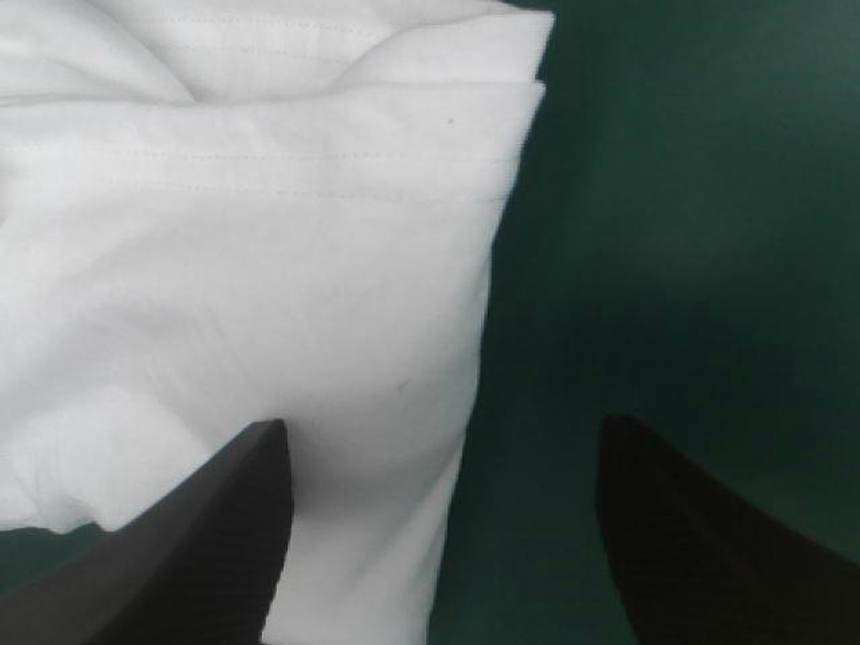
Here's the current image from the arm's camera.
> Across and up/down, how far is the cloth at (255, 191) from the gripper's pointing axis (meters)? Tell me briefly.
You'd move 0.036 m to the left and 0.045 m up.
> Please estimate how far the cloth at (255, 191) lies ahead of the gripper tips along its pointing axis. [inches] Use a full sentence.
To be level with the cloth at (255, 191), the gripper must still advance 1.1 in.
